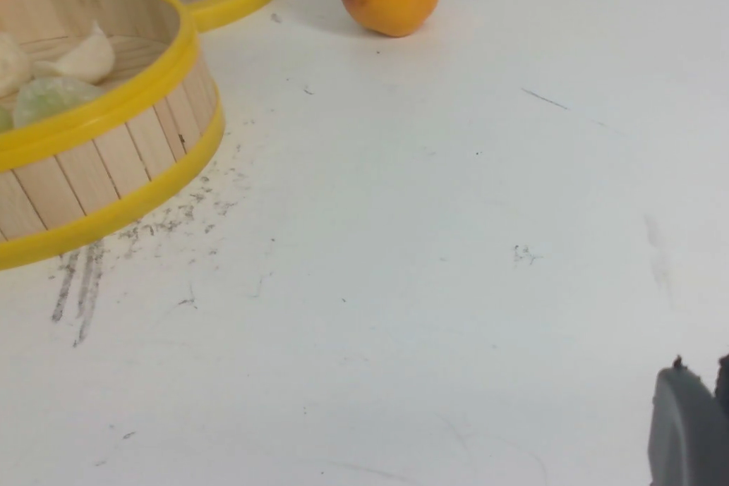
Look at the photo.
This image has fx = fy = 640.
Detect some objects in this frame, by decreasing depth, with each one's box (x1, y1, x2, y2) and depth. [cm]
1. white dumpling: [33, 21, 115, 84]; 39.2 cm
2. pale green dumpling: [13, 77, 104, 128]; 34.1 cm

